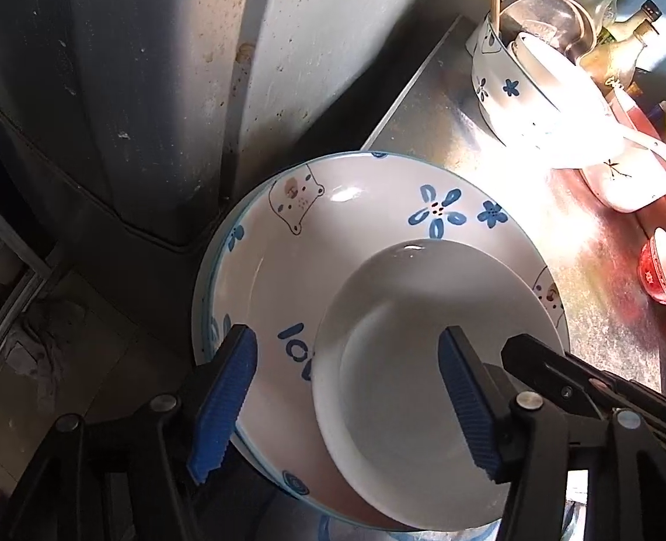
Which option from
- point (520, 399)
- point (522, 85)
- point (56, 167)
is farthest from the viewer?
point (522, 85)

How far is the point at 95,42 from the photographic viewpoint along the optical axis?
0.086m

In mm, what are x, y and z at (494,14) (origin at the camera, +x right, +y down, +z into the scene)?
(143, -227, 237)

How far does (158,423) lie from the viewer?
70 mm

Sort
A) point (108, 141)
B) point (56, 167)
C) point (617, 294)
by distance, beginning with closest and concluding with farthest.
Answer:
1. point (108, 141)
2. point (56, 167)
3. point (617, 294)

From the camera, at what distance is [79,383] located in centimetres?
71.6

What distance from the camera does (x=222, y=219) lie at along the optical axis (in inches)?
8.91

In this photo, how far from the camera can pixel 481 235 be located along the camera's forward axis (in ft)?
0.662

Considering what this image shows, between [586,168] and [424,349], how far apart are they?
38.7cm

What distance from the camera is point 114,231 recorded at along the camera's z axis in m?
0.228

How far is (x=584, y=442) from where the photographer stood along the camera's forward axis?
0.061m

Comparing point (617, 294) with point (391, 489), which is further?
point (617, 294)

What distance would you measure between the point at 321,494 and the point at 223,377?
0.060 m

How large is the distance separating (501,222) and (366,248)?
0.082 m

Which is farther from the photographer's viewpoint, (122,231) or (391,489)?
(122,231)

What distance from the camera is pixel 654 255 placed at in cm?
30.6

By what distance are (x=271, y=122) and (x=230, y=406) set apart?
172 mm

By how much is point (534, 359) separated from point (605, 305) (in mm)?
270

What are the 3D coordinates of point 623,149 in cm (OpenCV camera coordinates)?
(33.0, -13.1, 29.3)

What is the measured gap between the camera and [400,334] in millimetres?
131

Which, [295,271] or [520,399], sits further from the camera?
[295,271]

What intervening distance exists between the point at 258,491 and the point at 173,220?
15.2 centimetres

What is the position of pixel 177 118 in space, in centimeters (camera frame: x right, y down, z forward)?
(-5.9, -5.6, 11.7)
